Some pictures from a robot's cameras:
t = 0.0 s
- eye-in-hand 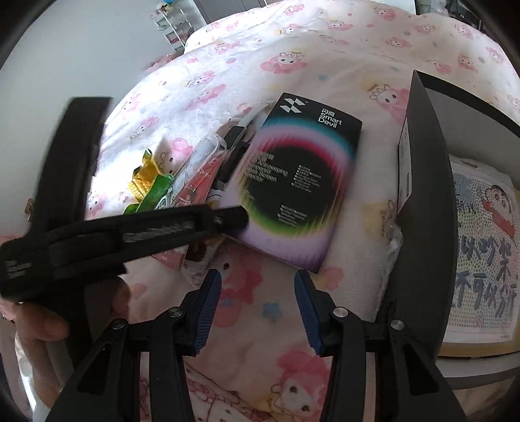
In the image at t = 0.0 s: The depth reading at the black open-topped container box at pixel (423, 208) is 99 mm.
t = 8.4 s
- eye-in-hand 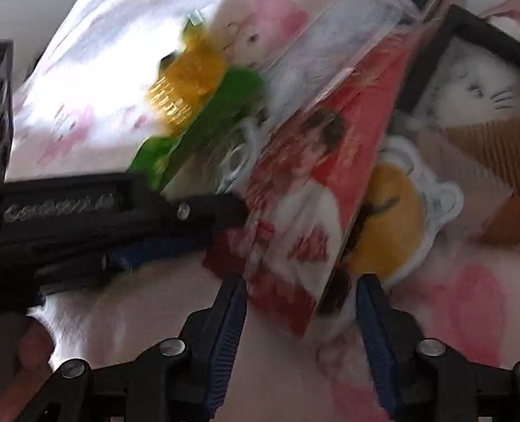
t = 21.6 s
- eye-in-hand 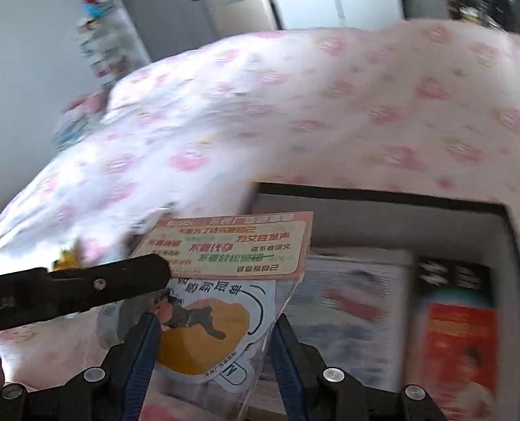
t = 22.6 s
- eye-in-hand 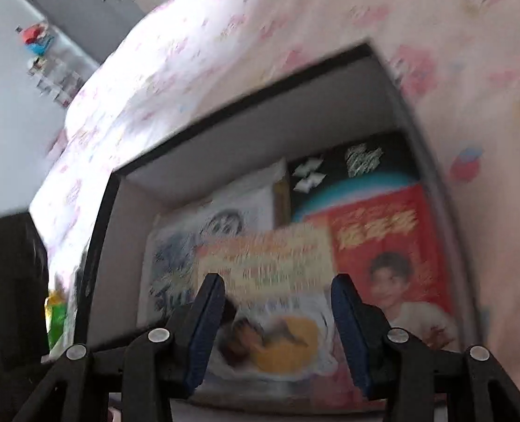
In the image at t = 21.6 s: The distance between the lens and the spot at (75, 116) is 1758 mm.
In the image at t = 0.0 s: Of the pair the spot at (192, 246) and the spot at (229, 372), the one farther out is the spot at (192, 246).
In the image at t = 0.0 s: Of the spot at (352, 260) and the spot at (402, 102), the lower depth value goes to the spot at (352, 260).
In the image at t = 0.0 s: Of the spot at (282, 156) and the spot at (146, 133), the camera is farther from the spot at (146, 133).
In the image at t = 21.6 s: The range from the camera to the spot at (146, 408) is 248 mm.
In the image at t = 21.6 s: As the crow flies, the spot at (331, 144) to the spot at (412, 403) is 477 mm.
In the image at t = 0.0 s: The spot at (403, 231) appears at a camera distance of 131 mm.
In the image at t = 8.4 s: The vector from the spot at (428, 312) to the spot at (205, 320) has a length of 81 mm.
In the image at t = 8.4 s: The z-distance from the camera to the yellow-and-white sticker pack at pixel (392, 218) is 113 mm.
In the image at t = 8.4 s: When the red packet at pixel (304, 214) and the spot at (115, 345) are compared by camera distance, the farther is the spot at (115, 345).
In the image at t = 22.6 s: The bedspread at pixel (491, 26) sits 203 mm from the camera.
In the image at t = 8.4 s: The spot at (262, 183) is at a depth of 158 mm.
